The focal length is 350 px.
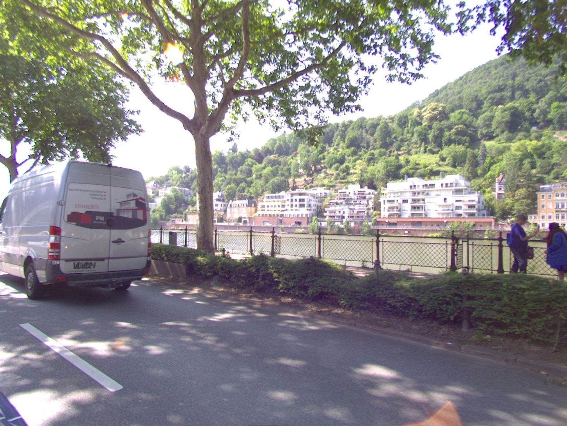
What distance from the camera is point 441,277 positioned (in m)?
10.3

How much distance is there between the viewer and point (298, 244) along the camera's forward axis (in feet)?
45.6

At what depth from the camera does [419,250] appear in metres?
11.1

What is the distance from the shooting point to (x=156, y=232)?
21.4 ft

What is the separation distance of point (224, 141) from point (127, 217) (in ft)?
46.5

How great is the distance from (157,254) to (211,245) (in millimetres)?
5528

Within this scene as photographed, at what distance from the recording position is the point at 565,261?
886 cm

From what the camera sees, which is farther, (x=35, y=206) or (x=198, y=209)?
(x=198, y=209)

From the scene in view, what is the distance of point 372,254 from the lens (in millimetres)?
12065

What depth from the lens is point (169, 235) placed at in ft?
22.7

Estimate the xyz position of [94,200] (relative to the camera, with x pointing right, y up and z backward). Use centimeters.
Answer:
(-314, 20, -571)

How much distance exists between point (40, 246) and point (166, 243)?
85.2 inches

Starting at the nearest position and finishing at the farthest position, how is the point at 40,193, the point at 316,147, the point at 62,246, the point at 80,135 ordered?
the point at 62,246 → the point at 40,193 → the point at 316,147 → the point at 80,135

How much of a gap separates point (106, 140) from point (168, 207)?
22614 mm

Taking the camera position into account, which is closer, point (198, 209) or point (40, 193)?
point (40, 193)

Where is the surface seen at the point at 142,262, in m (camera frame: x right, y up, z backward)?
(-2.55, -0.87, -6.29)

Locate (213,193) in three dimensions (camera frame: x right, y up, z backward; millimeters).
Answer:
(-2462, 657, -12307)

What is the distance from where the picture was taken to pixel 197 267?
9.11m

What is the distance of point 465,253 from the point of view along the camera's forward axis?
437 inches

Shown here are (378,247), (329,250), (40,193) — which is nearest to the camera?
(40,193)

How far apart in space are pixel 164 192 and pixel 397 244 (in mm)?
7607

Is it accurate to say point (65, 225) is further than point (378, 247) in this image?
No

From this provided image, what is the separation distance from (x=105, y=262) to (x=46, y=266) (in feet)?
3.85
